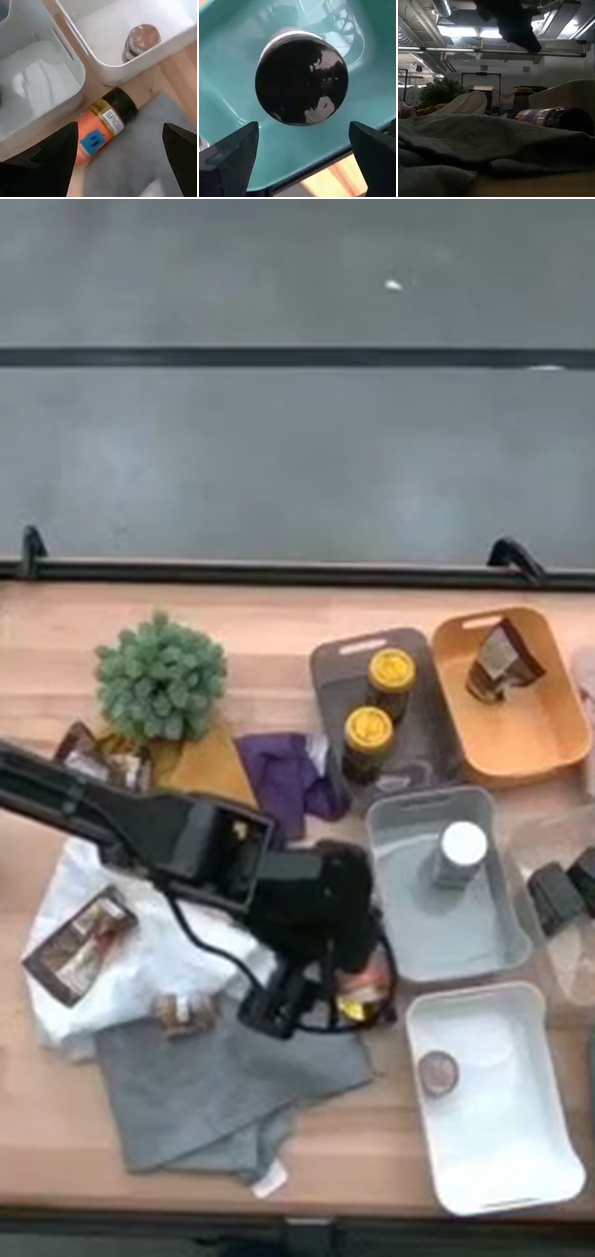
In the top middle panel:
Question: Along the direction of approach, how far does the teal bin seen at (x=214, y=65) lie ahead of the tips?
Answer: The forward offset of the teal bin seen at (x=214, y=65) from the gripper's fingertips along the approach axis is 0.094 m.

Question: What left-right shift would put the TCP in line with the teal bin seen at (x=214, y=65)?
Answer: In the left-right direction, the teal bin seen at (x=214, y=65) is displaced from the claw by 0.091 m to the left.

